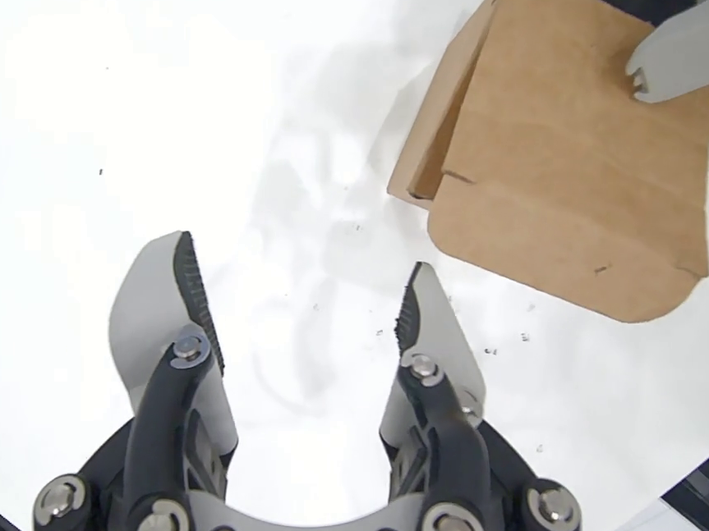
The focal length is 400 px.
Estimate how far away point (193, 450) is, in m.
0.07
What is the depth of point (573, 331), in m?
0.22
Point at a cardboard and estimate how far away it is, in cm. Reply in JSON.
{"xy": [574, 189], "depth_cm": 11.7}
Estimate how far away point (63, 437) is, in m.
0.28
